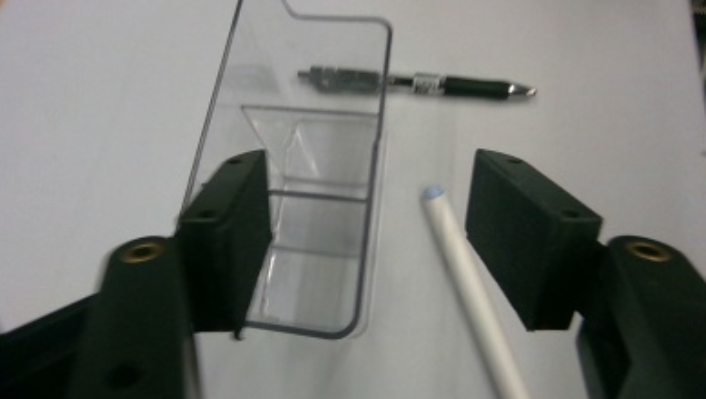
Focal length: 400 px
The white pen at (478, 300) lies at roughly 19.9cm from the camera.
In the comparison between point (68, 84) and point (6, 312), the closer to the camera is point (6, 312).
From the lens, point (40, 102) is about 27.1cm away.
